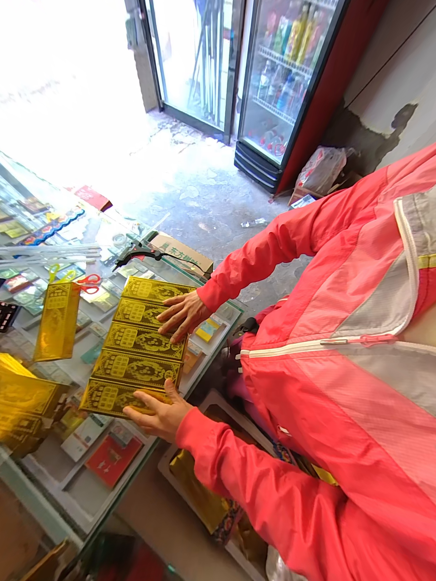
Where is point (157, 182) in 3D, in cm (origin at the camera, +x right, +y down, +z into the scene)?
(-56.3, -100.6, 171.3)

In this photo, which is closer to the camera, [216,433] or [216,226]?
[216,433]

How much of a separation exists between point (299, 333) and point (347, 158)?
1.917 metres

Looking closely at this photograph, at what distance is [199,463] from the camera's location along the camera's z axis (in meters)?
0.305

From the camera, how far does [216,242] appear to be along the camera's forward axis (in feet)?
5.185

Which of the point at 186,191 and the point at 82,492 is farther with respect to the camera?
the point at 186,191

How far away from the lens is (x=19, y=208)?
2.420ft

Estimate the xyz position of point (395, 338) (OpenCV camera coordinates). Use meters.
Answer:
(0.145, 0.039, 0.150)

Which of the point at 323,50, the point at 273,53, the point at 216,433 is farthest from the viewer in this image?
the point at 273,53

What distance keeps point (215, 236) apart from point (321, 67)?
4.333 ft

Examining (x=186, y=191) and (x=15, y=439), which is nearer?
(x=15, y=439)

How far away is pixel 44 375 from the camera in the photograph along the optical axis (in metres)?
0.477

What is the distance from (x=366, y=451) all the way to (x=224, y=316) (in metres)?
0.573

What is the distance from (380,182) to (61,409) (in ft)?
2.247

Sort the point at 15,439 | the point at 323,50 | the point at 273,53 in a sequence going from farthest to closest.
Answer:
the point at 273,53 > the point at 323,50 > the point at 15,439

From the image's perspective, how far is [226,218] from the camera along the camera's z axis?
1.671m

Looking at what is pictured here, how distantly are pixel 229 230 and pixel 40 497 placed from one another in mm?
1641

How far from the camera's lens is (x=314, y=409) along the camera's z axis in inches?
7.50

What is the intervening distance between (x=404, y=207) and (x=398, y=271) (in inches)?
2.18

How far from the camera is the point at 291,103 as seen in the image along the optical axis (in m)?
1.500

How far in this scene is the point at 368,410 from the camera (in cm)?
15.3

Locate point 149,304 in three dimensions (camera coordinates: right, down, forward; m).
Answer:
(-0.181, 0.037, 0.490)

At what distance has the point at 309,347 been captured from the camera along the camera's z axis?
209 millimetres
